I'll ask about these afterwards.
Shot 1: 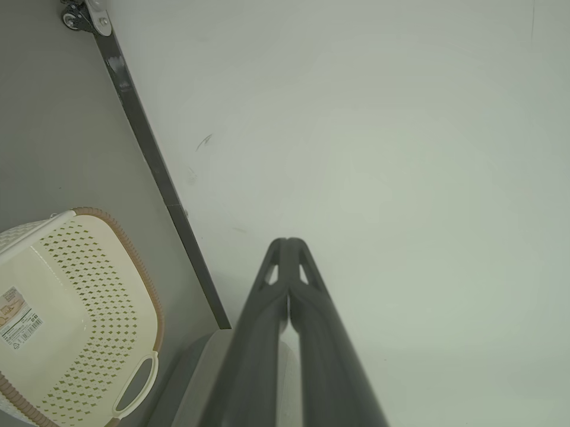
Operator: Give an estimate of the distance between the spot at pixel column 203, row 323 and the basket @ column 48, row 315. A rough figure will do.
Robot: 545 millimetres
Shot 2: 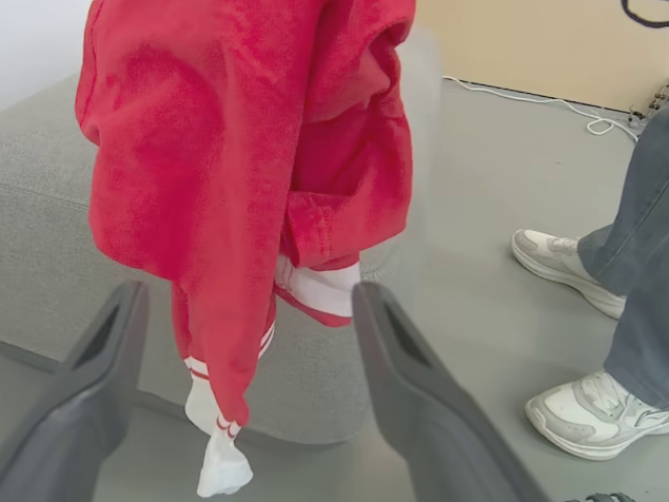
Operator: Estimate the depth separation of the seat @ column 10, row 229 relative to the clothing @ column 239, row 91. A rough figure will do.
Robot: 275 millimetres
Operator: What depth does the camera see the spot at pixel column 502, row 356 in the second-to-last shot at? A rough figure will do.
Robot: 916 millimetres
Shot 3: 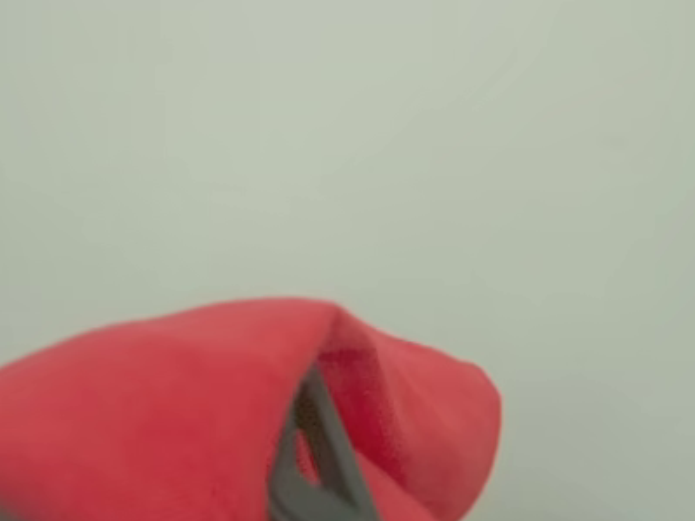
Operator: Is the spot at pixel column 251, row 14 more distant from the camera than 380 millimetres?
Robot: yes
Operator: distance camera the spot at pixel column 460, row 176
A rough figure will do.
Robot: 656 millimetres
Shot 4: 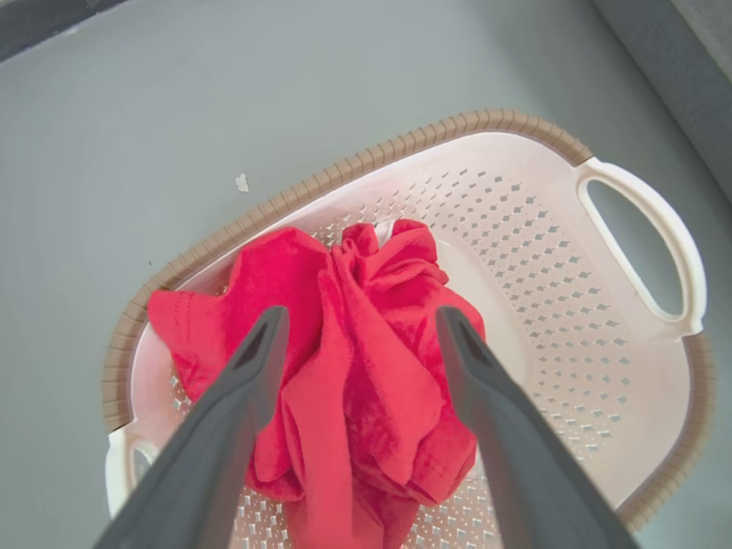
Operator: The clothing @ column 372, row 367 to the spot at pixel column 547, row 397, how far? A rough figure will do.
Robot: 168 millimetres
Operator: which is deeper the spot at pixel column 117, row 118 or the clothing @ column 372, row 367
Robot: the spot at pixel column 117, row 118
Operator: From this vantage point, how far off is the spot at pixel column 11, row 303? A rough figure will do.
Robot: 306 millimetres
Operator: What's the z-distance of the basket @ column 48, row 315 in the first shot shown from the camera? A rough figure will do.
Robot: 469 millimetres
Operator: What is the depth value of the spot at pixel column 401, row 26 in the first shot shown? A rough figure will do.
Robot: 518 millimetres
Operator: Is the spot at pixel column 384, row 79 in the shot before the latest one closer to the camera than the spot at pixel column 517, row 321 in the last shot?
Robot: no
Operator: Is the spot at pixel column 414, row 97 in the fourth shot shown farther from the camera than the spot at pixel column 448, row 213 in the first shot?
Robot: no
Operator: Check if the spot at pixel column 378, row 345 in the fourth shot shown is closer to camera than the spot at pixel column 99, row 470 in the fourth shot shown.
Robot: yes
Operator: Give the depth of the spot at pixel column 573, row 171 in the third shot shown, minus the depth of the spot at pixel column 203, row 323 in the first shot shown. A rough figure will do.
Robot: -326 millimetres
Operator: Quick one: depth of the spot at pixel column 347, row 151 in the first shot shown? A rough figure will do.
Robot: 661 millimetres
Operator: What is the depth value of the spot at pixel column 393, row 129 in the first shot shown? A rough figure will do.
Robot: 618 millimetres
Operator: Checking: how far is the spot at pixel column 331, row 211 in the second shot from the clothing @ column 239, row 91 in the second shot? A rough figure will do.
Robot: 77 millimetres
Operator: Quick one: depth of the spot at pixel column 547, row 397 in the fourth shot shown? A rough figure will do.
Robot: 276 millimetres
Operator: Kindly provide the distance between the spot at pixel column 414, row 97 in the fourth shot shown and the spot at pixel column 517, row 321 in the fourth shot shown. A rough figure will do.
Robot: 253 millimetres
